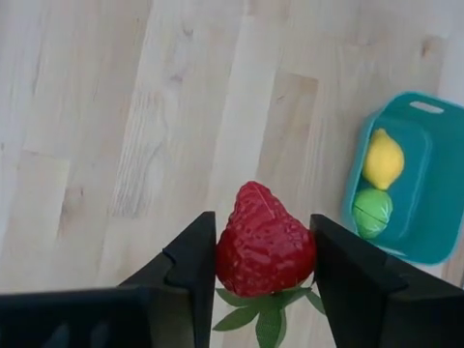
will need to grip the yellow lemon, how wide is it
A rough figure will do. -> 4 cm
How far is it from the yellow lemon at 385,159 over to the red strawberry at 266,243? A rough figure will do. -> 25 cm
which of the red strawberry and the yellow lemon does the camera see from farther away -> the yellow lemon
